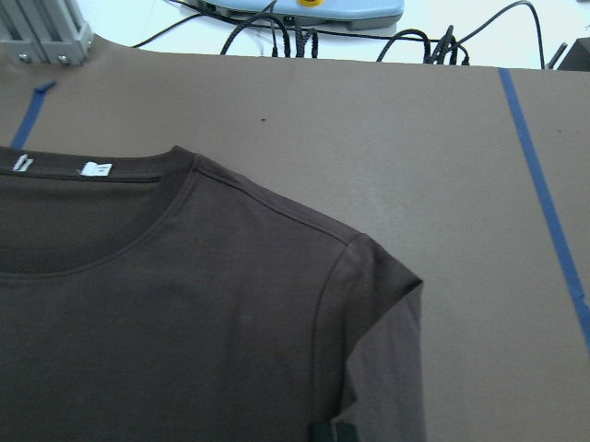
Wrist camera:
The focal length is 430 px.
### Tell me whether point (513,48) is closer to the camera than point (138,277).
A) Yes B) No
B)

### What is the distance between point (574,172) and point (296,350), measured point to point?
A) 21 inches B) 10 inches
B)

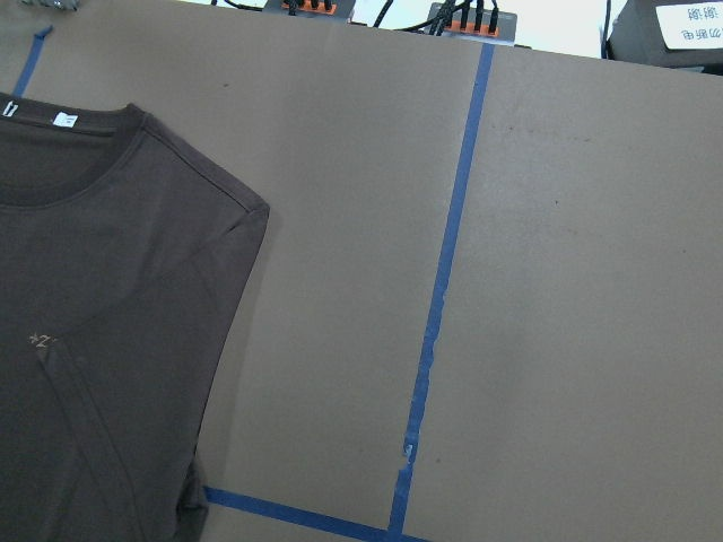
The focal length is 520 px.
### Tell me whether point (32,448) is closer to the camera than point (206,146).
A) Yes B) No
A)

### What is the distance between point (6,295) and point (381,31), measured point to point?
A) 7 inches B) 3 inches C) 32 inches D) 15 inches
D)

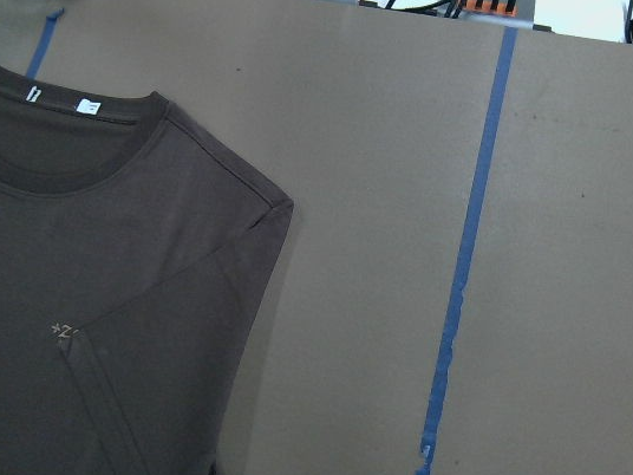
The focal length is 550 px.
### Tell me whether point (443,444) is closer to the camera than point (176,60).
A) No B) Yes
B)

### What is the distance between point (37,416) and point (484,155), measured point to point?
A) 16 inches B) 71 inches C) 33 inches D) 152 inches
A)

